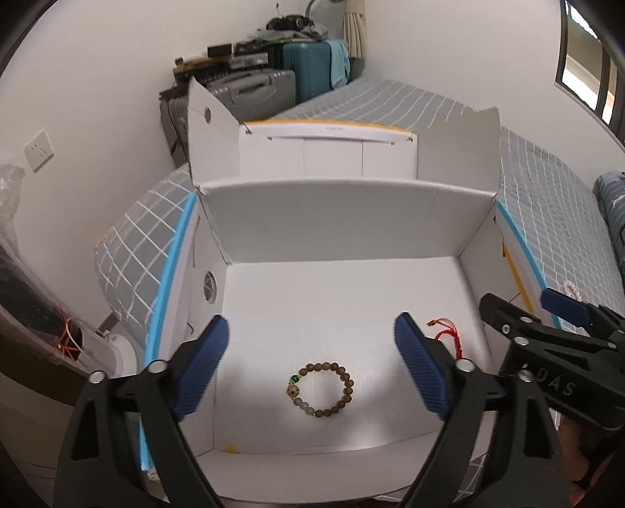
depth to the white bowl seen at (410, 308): No white bowl in view.
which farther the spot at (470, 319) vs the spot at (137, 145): The spot at (137, 145).
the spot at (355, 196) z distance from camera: 22.0 cm.
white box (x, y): (344, 211)
